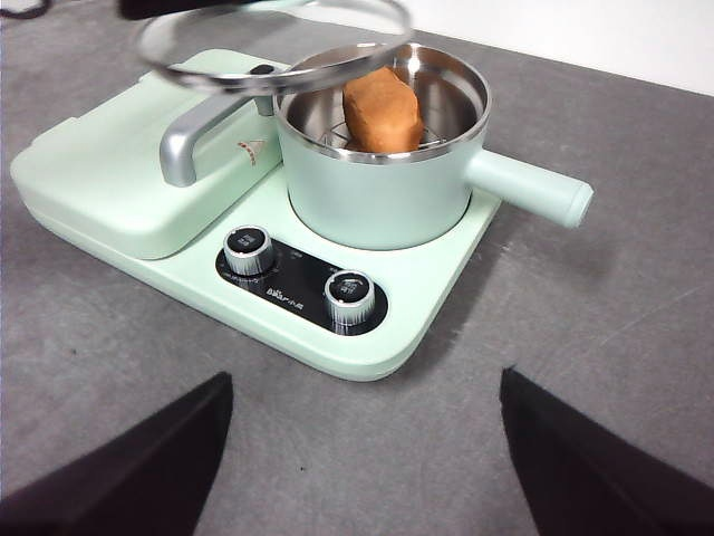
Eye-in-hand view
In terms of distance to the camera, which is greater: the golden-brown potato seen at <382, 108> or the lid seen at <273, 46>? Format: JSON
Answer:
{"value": "lid"}
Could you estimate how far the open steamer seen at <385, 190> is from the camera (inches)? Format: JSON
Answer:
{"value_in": 13.2}
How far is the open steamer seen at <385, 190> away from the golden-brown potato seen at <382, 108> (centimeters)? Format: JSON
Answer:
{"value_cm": 6.8}
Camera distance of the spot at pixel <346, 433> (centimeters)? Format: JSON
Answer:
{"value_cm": 34.1}
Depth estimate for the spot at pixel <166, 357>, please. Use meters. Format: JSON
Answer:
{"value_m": 0.380}
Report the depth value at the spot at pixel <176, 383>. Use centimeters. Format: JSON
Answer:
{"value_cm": 36.6}
